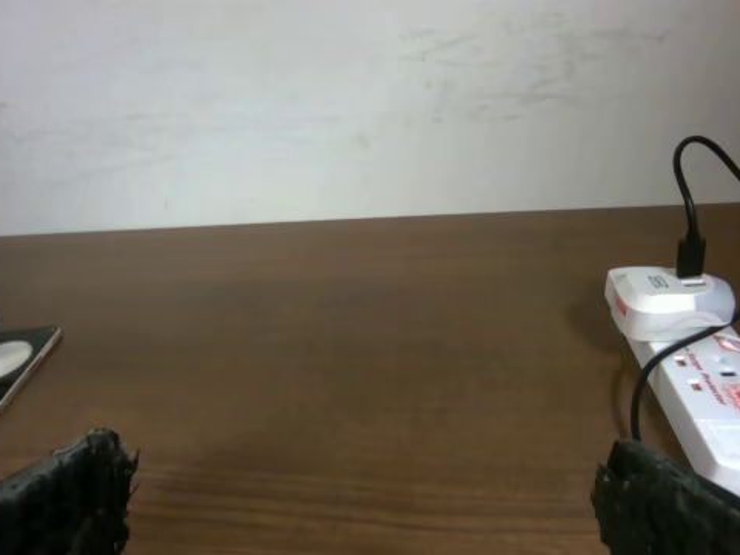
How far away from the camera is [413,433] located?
0.317 m

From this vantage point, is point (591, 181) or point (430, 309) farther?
point (591, 181)

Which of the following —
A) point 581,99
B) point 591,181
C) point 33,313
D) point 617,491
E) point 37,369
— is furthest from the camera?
point 591,181

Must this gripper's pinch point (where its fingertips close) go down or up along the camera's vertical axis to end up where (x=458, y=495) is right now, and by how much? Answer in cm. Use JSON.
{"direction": "down", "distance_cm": 8.6}

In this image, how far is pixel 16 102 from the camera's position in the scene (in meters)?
0.596

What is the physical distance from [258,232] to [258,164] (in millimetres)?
83

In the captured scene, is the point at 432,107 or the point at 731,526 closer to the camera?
the point at 731,526

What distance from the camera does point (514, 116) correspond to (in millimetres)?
550

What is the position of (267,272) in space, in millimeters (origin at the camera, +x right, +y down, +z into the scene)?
(-108, -6, 529)

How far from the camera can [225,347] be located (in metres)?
0.416

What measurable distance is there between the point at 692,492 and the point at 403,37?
0.534 meters

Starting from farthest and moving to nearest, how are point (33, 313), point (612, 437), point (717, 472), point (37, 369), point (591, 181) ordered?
point (591, 181), point (33, 313), point (37, 369), point (612, 437), point (717, 472)

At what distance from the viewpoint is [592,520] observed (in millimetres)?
256

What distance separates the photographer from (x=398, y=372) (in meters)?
0.371

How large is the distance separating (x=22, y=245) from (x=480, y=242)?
586mm

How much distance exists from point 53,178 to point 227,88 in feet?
0.890

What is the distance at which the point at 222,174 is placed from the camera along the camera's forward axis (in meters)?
0.616

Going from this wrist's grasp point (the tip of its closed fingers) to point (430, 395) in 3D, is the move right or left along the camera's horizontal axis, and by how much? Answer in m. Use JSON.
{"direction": "right", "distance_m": 0.043}

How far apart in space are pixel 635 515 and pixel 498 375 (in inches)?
11.02

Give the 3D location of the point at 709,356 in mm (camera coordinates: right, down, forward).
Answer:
(215, 50, 314)

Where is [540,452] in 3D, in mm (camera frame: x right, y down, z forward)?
(101, 104, 296)

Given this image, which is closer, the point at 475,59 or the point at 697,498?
the point at 697,498

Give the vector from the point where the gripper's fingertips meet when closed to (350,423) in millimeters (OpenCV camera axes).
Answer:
(-12, 62, 235)

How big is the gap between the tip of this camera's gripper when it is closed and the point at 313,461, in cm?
22.6

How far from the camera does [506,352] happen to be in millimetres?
379

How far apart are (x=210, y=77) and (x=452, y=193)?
0.308 meters

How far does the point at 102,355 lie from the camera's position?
42.3 cm
